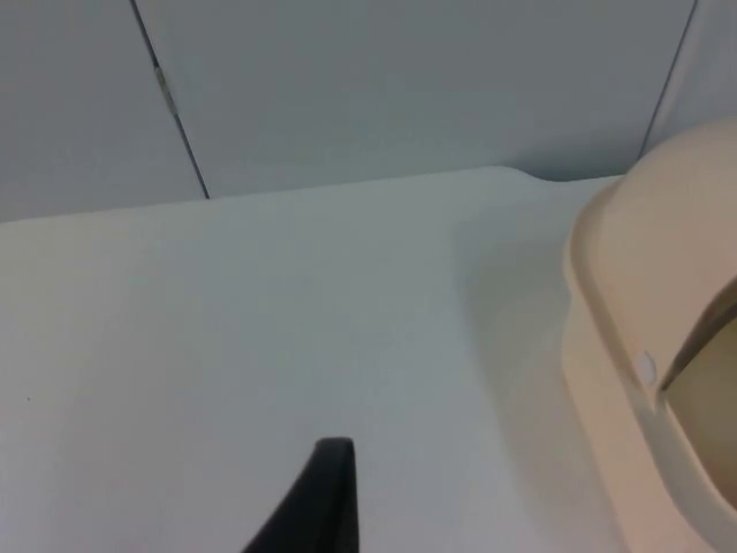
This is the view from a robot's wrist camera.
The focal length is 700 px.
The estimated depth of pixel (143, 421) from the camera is 0.51 m.
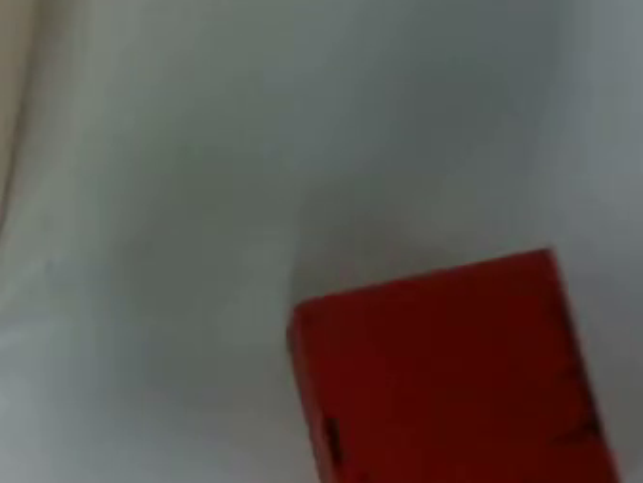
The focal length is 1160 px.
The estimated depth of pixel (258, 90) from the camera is 0.26 m.
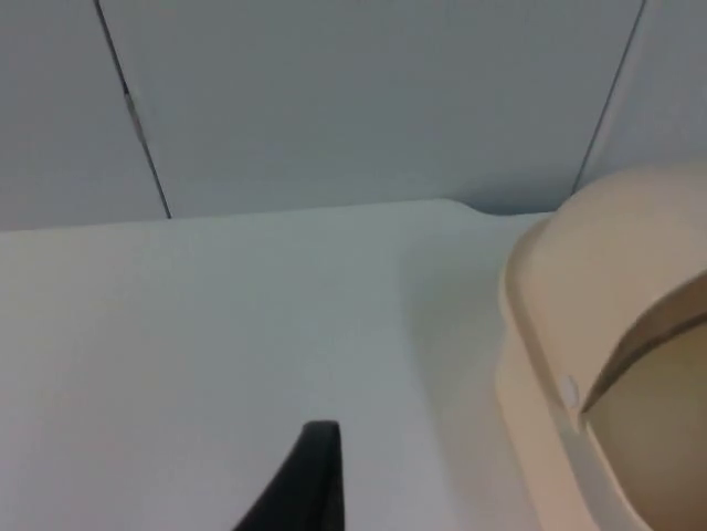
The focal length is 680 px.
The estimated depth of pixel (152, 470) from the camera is 0.49 m.
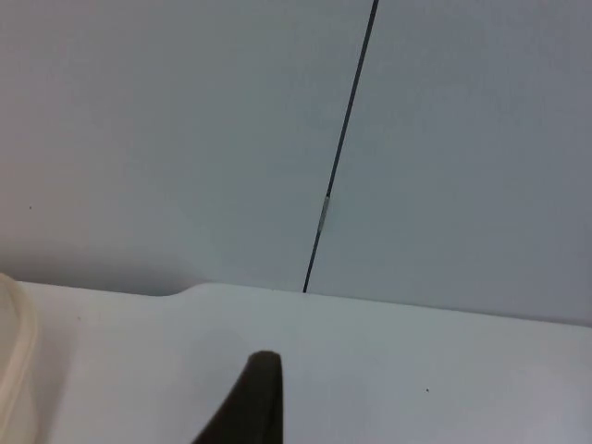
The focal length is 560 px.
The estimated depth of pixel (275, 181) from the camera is 0.53 m.
